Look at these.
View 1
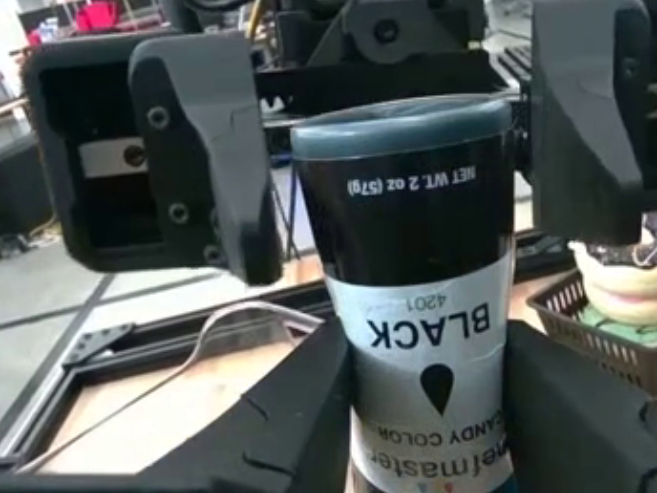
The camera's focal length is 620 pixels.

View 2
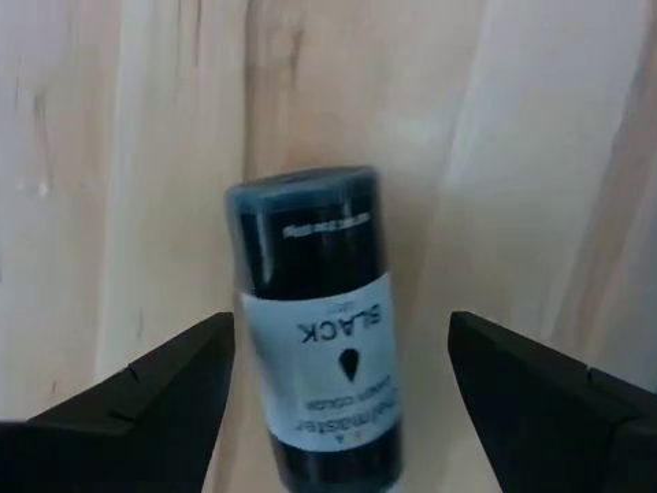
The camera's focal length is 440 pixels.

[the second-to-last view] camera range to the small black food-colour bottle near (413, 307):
0.09 m
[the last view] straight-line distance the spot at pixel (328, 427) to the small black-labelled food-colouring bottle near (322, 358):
0.02 m
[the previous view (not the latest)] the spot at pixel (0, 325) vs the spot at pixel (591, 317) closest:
The spot at pixel (591, 317)
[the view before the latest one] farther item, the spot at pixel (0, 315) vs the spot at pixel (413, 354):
The spot at pixel (0, 315)
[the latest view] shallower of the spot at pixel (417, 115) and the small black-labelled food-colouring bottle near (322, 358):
The small black-labelled food-colouring bottle near (322, 358)
